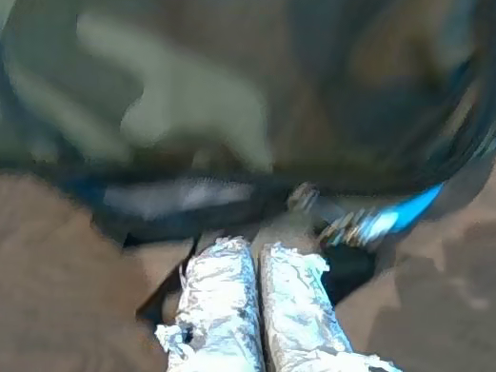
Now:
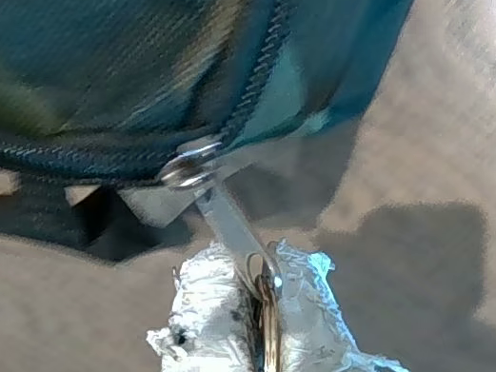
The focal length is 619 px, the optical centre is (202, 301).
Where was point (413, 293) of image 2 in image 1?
out of view
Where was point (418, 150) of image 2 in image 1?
out of view
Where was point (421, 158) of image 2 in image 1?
out of view
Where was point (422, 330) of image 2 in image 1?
out of view
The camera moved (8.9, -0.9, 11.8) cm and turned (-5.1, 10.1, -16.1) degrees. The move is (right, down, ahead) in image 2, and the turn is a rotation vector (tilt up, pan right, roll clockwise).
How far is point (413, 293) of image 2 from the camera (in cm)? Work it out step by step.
Match in image 1: out of view, so can't triangulate
Estimated depth ≈ 26.7 cm
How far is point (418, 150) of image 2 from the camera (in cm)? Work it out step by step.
Match in image 1: out of view, so can't triangulate
Estimated depth ≈ 25.0 cm
